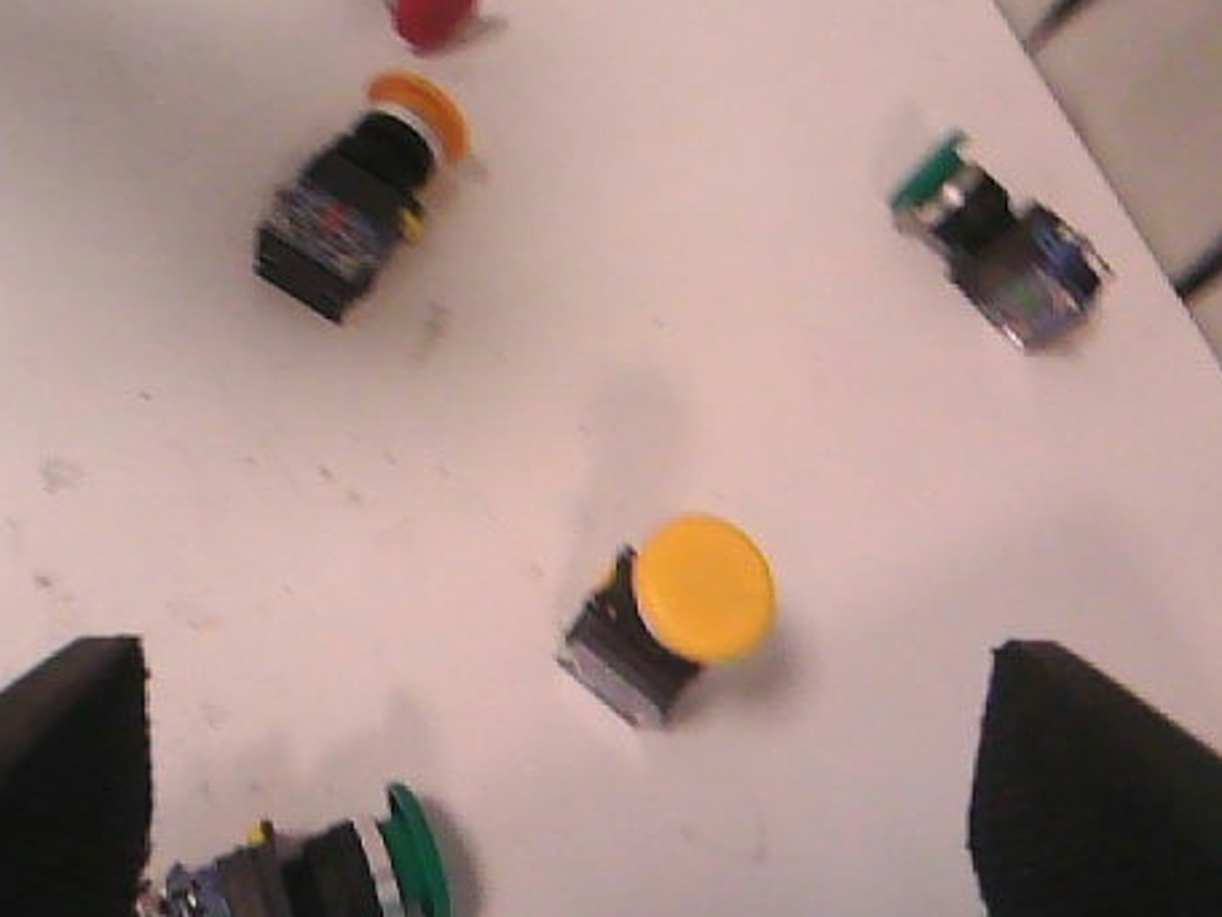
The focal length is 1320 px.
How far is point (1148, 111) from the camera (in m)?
0.517
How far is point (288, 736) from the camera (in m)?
0.365
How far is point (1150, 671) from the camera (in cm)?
45.3
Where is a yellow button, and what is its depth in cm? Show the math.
Position in the image: (700, 575)
Edges: (704, 516), (704, 663)
Span in the image = 663 - 516 = 147 px
Real span ~ 3.8 cm
Distance from the camera = focal length * real span / span in the image = 1320 * 3.8 / 147 = 34.1 cm
